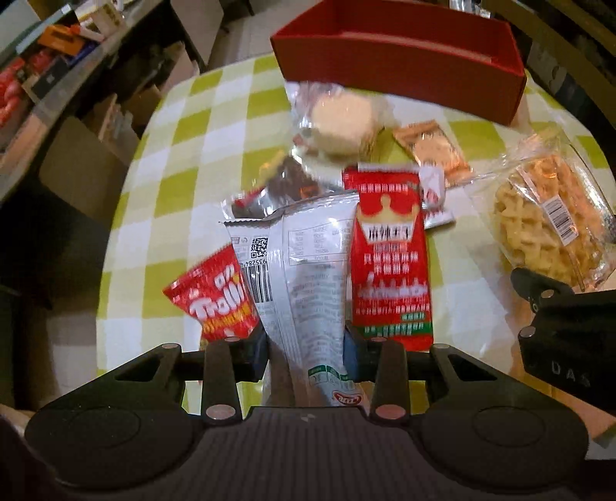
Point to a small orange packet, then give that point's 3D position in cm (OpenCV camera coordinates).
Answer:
(431, 154), at (11.2, -9.7, 23.2)

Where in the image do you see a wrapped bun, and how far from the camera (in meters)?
[343,120], 0.219 meters

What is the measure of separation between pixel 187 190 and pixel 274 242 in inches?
8.12

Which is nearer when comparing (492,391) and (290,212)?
(492,391)

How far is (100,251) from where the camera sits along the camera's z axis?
38.4 centimetres

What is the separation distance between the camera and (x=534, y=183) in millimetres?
118

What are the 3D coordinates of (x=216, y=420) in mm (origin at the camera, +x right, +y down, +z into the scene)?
(-21, 36, 57)

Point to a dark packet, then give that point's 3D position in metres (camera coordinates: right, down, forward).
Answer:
[289, 185], at (-0.014, -0.060, 0.221)

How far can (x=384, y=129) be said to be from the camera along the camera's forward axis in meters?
0.26

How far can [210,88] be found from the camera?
14.23 inches

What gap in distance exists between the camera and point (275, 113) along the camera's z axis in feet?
0.99

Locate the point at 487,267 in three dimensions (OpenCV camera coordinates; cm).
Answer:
(14.2, 0.5, 19.7)

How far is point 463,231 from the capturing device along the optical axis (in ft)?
0.69

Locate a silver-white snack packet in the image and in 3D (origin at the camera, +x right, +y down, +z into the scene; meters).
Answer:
[304, 270], at (-0.001, 0.004, 0.127)

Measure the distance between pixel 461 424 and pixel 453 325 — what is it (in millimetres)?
158

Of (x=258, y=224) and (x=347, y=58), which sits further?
(x=347, y=58)

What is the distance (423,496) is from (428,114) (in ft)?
1.04

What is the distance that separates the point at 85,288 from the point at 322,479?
84.1cm

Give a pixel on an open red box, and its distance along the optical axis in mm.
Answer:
[400,66], 235 mm

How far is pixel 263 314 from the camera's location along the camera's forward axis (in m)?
0.13

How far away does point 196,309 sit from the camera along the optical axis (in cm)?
21.3

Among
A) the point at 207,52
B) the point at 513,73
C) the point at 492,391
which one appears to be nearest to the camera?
the point at 492,391

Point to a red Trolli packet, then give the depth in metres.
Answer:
(216, 293), 0.222 metres
